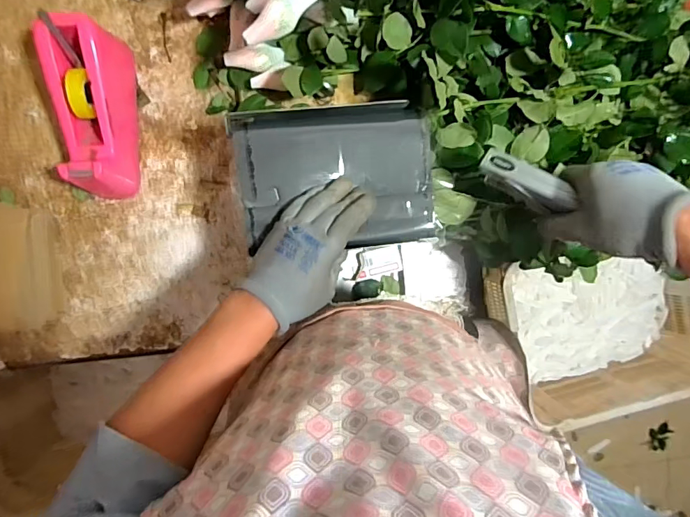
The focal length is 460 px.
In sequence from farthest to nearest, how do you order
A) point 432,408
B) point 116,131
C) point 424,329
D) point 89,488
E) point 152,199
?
1. point 152,199
2. point 116,131
3. point 424,329
4. point 89,488
5. point 432,408

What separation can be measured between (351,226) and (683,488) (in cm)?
185.0

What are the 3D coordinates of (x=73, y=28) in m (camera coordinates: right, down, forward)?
(-0.304, -0.258, 0.513)

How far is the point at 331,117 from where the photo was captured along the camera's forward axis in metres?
0.508

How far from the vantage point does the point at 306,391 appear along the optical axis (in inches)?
13.09

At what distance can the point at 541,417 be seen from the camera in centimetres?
122.4

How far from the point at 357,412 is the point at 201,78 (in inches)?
20.04

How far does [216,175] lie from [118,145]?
125 millimetres

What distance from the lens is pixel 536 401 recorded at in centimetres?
131.7

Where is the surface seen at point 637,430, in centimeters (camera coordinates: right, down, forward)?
(105.2, 62.1, 164.6)

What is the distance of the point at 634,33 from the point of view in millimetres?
606

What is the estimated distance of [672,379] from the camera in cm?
129.6

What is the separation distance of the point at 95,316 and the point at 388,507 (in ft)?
1.754

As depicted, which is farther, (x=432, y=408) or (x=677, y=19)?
(x=677, y=19)

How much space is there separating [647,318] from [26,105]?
5.482 feet

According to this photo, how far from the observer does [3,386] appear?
108.1 centimetres

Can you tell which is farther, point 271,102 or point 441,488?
point 271,102

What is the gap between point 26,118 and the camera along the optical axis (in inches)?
23.29

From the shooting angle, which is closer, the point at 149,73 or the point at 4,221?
the point at 4,221

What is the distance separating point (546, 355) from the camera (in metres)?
1.387

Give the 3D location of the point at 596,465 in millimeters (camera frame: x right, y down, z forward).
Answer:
(856, 705, 1559)

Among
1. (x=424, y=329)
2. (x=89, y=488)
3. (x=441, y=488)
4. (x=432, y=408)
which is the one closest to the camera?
(x=441, y=488)

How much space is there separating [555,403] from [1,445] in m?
1.436
